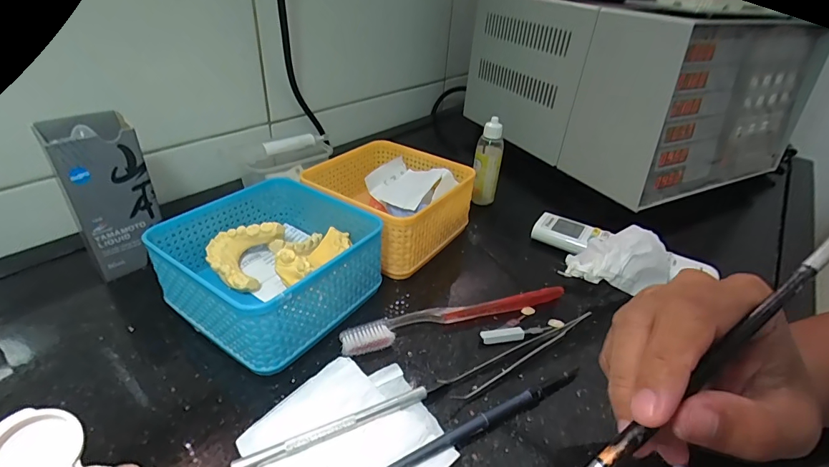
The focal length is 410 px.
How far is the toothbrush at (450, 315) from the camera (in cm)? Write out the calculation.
Edges: (341, 349), (563, 287)
Physical size parallel to the image plane: about 18.1 cm
Size in the image = sqrt((563 - 341)^2 + (349 - 287)^2) = 230 px
Depth = focal length * physical size / size in the image = 410 * 18.1 / 230 = 32.3 cm
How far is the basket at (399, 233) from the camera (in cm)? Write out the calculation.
Edges: (315, 164), (413, 274)
Physical size parallel to the image plane: about 14.8 cm
Size in the image = sqrt((413 - 315)^2 + (274 - 164)^2) = 147 px
Depth = focal length * physical size / size in the image = 410 * 14.8 / 147 = 41.3 cm
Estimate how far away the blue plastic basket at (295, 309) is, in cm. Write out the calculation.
Edges: (169, 307), (381, 220)
Physical size parallel to the image plane: about 17.9 cm
Size in the image = sqrt((381 - 169)^2 + (307 - 220)^2) = 229 px
Depth = focal length * physical size / size in the image = 410 * 17.9 / 229 = 32.0 cm
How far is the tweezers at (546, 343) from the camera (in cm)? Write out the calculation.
Edges: (459, 400), (589, 311)
Physical size parallel to the image plane: about 11.4 cm
Size in the image = sqrt((589 - 459)^2 + (400 - 311)^2) = 158 px
Depth = focal length * physical size / size in the image = 410 * 11.4 / 158 = 29.6 cm
